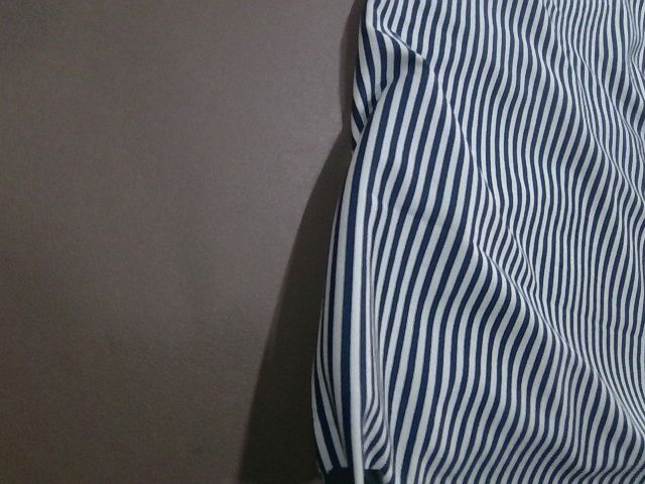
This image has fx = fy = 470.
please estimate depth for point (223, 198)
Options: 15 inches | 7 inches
7 inches
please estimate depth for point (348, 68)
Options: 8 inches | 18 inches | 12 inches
8 inches
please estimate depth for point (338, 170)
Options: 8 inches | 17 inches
8 inches
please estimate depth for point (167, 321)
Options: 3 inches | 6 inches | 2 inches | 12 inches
6 inches
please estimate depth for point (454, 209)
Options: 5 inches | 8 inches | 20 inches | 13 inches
8 inches
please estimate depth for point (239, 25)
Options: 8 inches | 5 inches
8 inches
